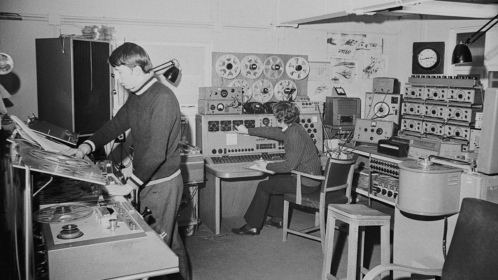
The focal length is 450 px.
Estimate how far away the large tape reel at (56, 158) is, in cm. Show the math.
Endpoints: (29, 153), (90, 166)
Physical span ≈ 29.3 cm
Span in pixels = sqrt((90 - 29)^2 + (166 - 153)^2) = 62 px
Depth = focal length * physical span / span in pixels = 450 * 29.3 / 62 = 212.7 cm
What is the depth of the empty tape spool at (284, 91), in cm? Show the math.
Endpoints: (274, 90), (297, 90)
Physical span ≈ 29.5 cm
Span in pixels = 297 - 274 = 23 px
Depth = focal length * physical span / span in pixels = 450 * 29.5 / 23 = 577.2 cm
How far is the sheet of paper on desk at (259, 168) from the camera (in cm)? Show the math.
Endpoints: (244, 166), (275, 173)
Physical span ≈ 31.7 cm
Span in pixels = sqrt((275 - 244)^2 + (173 - 166)^2) = 32 px
Depth = focal length * physical span / span in pixels = 450 * 31.7 / 32 = 445.8 cm
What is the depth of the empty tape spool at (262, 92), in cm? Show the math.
Endpoints: (262, 79), (262, 103)
Physical span ≈ 29.3 cm
Span in pixels = 103 - 79 = 24 px
Depth = focal length * physical span / span in pixels = 450 * 29.3 / 24 = 549.4 cm
